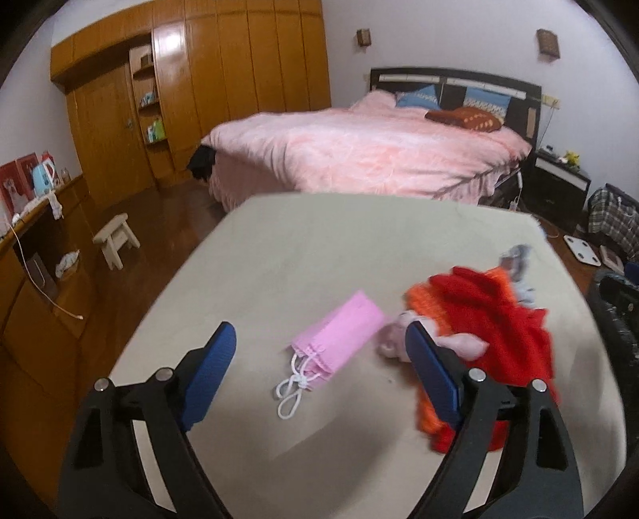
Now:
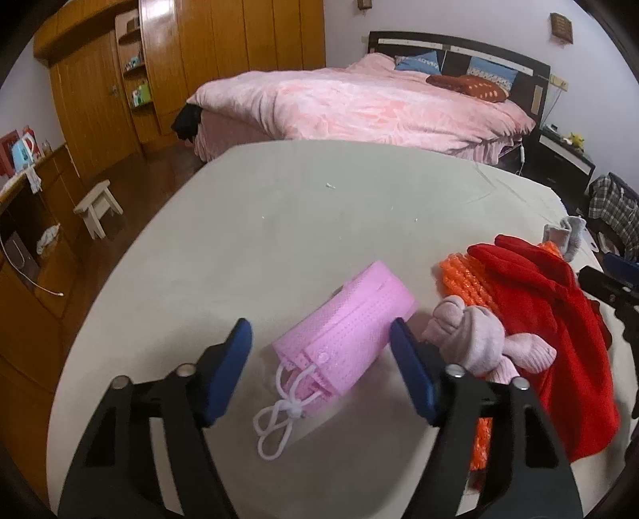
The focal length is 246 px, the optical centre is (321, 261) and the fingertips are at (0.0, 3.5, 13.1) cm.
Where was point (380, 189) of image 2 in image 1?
[369, 236]
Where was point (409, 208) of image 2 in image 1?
[390, 250]
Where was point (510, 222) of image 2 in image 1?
[479, 253]
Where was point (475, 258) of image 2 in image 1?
[433, 285]
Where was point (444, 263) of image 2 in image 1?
[411, 289]
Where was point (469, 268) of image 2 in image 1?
[430, 292]
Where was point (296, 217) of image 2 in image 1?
[303, 261]
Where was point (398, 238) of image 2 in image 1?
[379, 273]
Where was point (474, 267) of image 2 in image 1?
[434, 291]
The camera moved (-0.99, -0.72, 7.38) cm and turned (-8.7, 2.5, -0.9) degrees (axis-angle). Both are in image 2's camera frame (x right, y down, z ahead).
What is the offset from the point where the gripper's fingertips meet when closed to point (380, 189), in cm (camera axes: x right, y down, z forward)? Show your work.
In image 1: (369, 236)
Lens distortion: too large to triangulate
Estimated depth ≈ 24.2 cm
Right of the camera ≈ 6.1 cm
Down from the camera ≈ -7.5 cm
From the fingertips = (right, down, depth) − fingertips = (6.1, -7.5, 24.2) − (0.0, 3.5, 13.1) = (6.1, -11.0, 11.1) cm
Between the fingers? no
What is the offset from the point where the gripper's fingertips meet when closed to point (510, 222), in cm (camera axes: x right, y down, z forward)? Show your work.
In image 1: (479, 253)
Lens distortion: too large to triangulate
Estimated depth ≈ 20.5 cm
Right of the camera ≈ 20.3 cm
Down from the camera ≈ -4.3 cm
From the fingertips = (right, down, depth) − fingertips = (20.3, -4.3, 20.5) − (0.0, 3.5, 13.1) = (20.3, -7.8, 7.4) cm
Between the fingers? no
